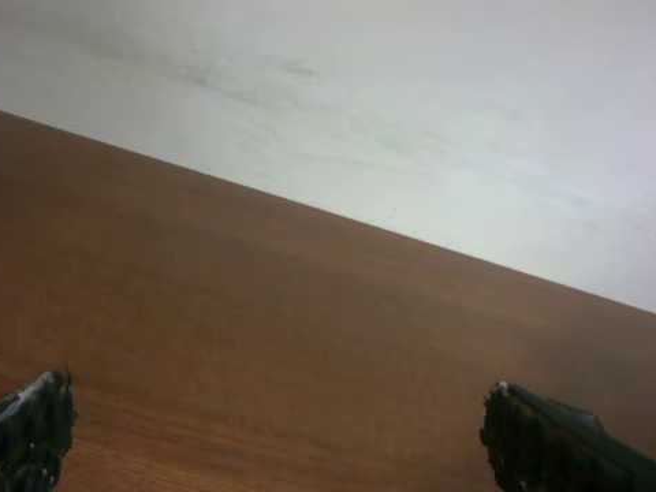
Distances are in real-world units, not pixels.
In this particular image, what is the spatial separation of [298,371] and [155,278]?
6.05 inches

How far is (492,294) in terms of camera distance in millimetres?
581

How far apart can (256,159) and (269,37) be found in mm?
152

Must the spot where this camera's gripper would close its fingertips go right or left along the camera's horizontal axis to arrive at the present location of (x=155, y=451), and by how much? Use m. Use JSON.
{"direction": "left", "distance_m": 0.093}

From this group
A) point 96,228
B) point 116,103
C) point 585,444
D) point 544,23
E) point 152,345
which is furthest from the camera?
point 116,103

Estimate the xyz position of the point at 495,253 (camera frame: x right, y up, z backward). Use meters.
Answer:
(0.240, -0.011, -0.663)

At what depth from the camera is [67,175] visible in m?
0.487

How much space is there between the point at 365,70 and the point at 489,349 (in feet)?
1.145

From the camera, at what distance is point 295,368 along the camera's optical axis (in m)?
0.353

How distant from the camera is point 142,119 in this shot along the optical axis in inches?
22.41

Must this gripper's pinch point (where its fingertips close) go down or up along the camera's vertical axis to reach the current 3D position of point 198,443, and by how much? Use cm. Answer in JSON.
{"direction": "down", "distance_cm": 8.9}

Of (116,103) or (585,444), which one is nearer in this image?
(585,444)

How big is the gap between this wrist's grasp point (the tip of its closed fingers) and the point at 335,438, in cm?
23.7

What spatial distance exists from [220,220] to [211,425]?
280mm

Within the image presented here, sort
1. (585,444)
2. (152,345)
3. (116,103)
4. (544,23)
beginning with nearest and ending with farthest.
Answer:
(585,444)
(152,345)
(544,23)
(116,103)

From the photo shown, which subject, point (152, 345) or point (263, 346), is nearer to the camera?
point (152, 345)

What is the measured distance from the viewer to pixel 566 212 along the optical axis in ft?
2.070

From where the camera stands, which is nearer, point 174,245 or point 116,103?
point 174,245

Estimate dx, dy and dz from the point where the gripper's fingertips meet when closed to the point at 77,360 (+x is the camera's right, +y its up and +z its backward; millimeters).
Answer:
(-161, -44, -192)

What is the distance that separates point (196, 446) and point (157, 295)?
146 mm

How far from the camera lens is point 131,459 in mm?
244

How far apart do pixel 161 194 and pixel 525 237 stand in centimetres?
49.7

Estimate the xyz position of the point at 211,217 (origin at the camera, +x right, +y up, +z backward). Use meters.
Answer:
(-0.138, 0.033, -0.513)

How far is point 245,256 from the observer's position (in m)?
0.468

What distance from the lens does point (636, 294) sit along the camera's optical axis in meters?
0.694

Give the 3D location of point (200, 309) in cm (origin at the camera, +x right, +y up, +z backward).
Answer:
(-11.0, -5.4, -37.2)

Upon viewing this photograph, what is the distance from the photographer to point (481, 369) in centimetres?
43.7
